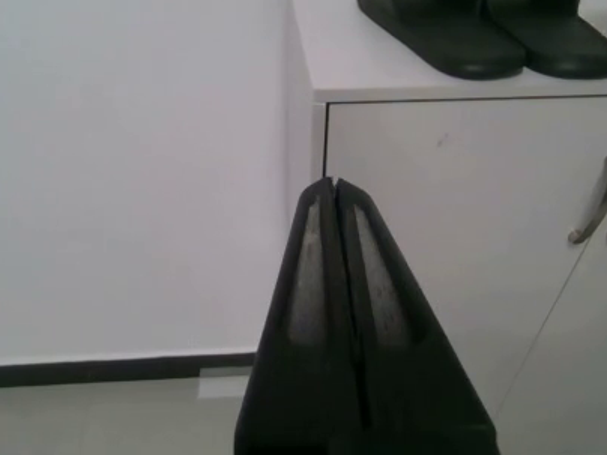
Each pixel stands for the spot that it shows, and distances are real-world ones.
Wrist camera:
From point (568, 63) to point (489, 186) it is 4 in.
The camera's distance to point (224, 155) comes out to 23 in.
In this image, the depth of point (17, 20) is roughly 18 in.
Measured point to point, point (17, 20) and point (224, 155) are 10 in apart.
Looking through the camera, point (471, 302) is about 17 in away.
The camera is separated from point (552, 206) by 14 in.
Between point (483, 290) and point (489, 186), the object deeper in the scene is point (483, 290).
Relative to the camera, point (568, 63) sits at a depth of 12 in.
